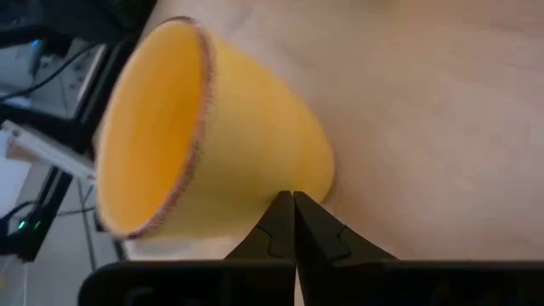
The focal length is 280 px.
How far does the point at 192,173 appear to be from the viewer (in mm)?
86

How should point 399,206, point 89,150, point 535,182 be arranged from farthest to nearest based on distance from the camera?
1. point 89,150
2. point 399,206
3. point 535,182

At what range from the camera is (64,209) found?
1.587 feet

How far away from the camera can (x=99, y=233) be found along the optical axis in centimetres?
36.5

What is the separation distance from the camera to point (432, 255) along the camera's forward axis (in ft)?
0.410

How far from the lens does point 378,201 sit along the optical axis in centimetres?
14.5

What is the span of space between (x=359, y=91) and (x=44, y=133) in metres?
0.465

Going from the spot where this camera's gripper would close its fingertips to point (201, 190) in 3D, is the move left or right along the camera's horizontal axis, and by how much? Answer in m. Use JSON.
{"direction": "left", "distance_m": 0.033}

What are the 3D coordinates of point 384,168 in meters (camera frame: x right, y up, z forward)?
(0.062, -0.007, 0.147)

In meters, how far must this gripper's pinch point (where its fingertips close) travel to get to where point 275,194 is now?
0.009

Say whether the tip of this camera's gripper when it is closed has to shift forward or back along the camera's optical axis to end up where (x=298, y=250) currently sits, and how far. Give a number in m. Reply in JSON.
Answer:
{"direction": "back", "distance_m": 0.023}

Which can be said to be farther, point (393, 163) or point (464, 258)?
point (393, 163)

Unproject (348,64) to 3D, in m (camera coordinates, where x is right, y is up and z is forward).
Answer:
(0.050, 0.058, 0.176)

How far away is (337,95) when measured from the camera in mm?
176

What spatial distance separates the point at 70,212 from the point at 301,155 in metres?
0.492

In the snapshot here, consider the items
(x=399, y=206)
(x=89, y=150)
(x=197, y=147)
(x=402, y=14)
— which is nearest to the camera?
(x=197, y=147)

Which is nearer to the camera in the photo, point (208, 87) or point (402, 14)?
point (208, 87)

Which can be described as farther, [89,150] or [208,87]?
[89,150]

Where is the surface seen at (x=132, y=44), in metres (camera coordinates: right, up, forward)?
(-0.214, 0.172, 0.428)

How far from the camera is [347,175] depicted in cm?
16.0

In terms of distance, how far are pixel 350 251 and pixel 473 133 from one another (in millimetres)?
103

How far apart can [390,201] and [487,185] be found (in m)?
0.041

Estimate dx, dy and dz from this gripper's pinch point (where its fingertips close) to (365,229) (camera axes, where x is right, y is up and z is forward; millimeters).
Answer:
(41, -21, 37)

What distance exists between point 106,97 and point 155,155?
0.378 meters

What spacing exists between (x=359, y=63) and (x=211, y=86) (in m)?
0.118

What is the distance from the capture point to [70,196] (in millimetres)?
473

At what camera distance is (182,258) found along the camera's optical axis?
25.0 centimetres
